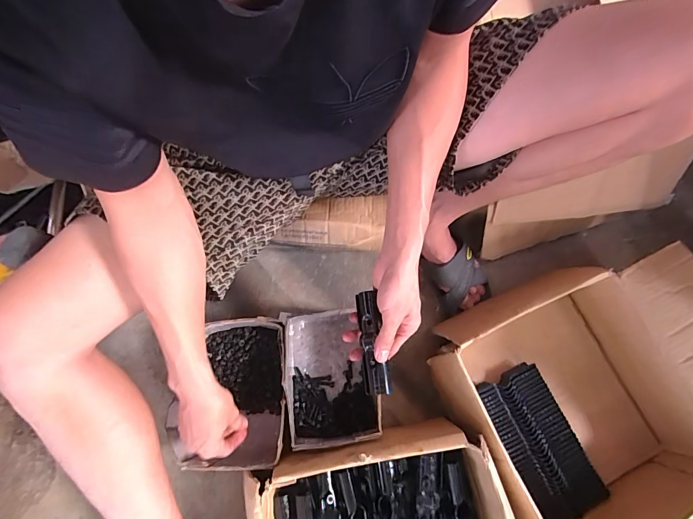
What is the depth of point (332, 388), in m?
0.561
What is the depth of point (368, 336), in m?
0.474
